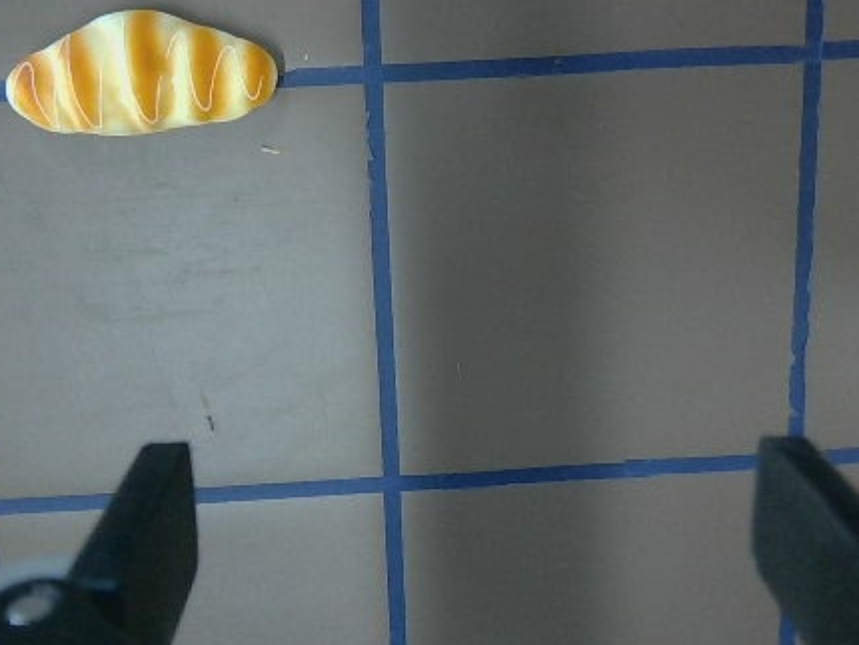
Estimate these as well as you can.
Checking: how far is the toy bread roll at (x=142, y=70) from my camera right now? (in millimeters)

462 millimeters

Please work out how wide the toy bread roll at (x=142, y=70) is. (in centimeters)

6.0 centimeters

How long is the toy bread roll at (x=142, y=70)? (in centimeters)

13.3 centimeters

